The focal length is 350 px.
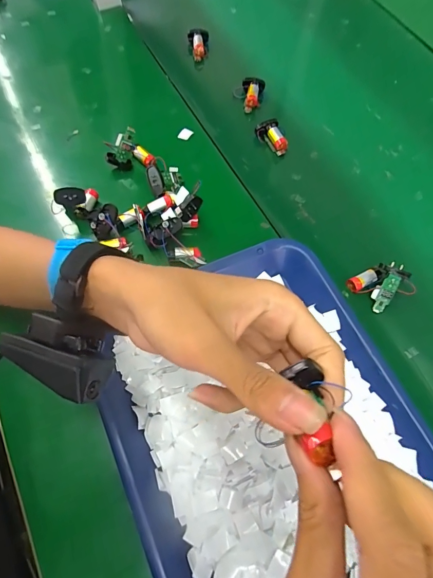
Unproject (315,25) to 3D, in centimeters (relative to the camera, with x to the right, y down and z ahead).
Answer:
(16.8, -44.7, 61.1)

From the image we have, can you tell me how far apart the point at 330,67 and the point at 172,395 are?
21.62 inches

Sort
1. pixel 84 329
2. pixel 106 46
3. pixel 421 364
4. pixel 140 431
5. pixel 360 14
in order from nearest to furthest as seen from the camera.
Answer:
pixel 84 329, pixel 140 431, pixel 421 364, pixel 106 46, pixel 360 14

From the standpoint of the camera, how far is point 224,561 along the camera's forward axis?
269 millimetres

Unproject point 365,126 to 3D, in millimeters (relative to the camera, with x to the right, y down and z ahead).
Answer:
(212, -230, 508)

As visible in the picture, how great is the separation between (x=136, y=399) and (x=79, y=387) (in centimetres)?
13.6

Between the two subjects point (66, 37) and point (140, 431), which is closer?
point (140, 431)

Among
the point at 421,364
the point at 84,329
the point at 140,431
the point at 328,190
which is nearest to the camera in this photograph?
the point at 84,329

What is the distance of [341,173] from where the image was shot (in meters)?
0.471

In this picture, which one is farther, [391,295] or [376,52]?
[376,52]

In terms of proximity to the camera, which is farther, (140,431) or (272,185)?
(272,185)

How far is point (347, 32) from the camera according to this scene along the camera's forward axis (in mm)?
607

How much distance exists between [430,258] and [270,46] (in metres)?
0.421

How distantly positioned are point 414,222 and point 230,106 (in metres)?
0.307

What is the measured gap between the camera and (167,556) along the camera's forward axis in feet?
0.897

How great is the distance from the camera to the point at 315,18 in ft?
2.038

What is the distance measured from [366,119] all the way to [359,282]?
0.909 ft

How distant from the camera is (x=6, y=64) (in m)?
0.527

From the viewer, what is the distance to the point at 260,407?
0.486 ft

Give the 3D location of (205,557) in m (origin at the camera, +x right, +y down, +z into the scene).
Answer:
(-0.009, 0.211, 0.268)

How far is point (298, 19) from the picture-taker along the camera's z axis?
1.991ft

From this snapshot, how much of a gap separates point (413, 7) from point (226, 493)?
32.54 inches

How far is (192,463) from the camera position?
29.8cm
